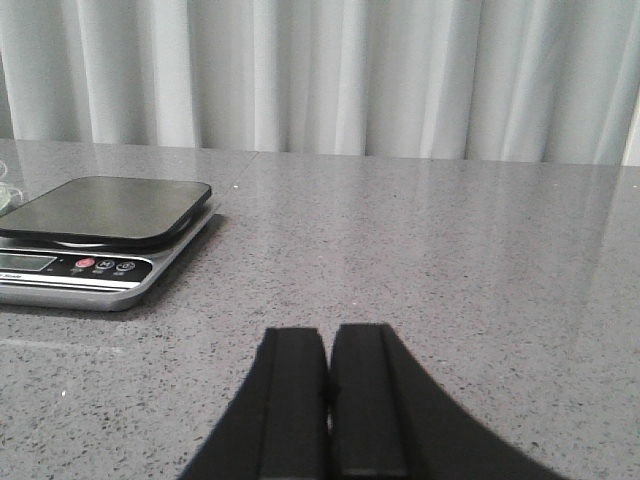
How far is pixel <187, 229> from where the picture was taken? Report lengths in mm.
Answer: I'd estimate 402 millimetres.
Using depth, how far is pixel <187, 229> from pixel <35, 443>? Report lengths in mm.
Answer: approx 205 millimetres
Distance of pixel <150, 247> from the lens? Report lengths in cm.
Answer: That's 36.0 centimetres.
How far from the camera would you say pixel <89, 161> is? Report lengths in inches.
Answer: 27.3 inches, roughly.
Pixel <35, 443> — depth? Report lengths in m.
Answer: The camera is 0.222 metres from pixel <35, 443>.
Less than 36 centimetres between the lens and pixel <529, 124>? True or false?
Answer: false
